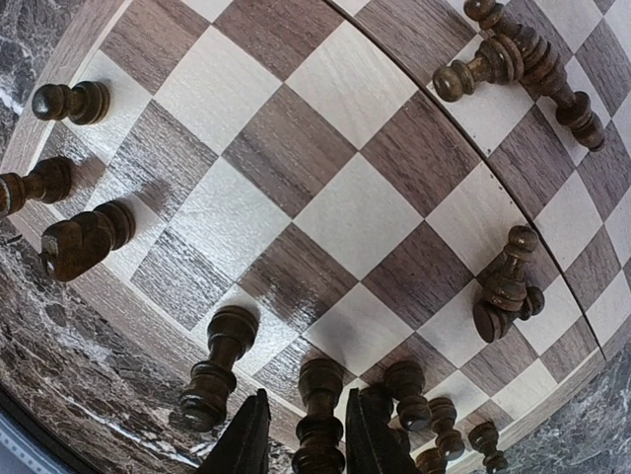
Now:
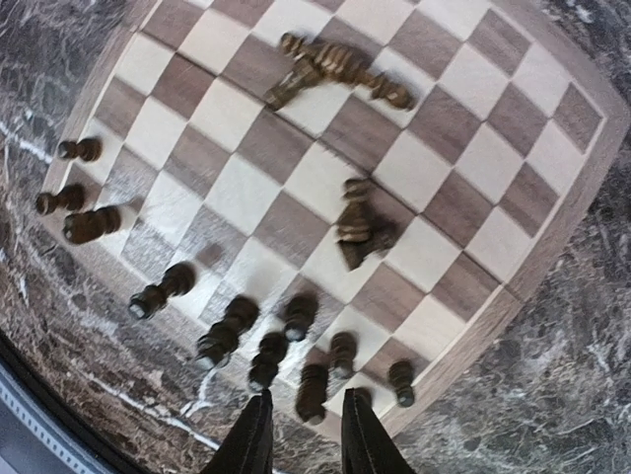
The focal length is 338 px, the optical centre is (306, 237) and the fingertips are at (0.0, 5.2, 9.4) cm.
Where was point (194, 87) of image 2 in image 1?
[303, 26]
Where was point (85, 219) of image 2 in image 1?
[79, 237]
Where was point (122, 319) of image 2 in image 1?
[119, 346]
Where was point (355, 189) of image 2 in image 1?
[524, 242]
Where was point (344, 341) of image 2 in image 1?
[449, 410]
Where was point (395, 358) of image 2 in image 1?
[485, 419]
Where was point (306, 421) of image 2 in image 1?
out of view
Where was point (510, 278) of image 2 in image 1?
[606, 341]
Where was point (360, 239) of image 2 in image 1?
[514, 309]
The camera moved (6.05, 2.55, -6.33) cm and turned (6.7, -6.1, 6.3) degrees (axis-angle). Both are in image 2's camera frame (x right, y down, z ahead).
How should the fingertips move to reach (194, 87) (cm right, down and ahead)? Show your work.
In image 1: (303, 26)
Lens distortion: too large to triangulate
Depth by eye ≈ 15.8 cm
Right of the camera ≈ -5.8 cm
Down from the camera ≈ -7.8 cm
Offset = (right, down, depth) − fingertips = (-5.8, -7.8, 15.8) − (0.0, 5.2, 9.4) = (-5.8, -13.0, 6.4) cm
Is that point where the fingertips would close? no
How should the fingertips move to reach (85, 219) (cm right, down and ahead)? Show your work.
In image 1: (79, 237)
Lens distortion: significant, but it mostly cancels in the depth
With the camera's turn undone = (79, 237) rotated by (-6.7, 6.1, -6.3) degrees = (129, 297)
Parallax in y = 297 − 219 = 78 px
Pixels from centre = 297 − 237 = 60 px
Depth = (focal length × move down − pixels from centre × move ahead) ÷ parallax = (338 × 2.55 − 60 × (-6.33)) ÷ 78 = (861.9 − (-379.8)) ÷ 78 = 1241.7 ÷ 78 = 15.9 cm
Right of the camera ≈ -12.2 cm
Down from the camera ≈ -1.0 cm
Offset = (right, down, depth) − fingertips = (-12.2, -1.0, 15.9) − (0.0, 5.2, 9.4) = (-12.2, -6.2, 6.5) cm
Is that point where the fingertips would close? no
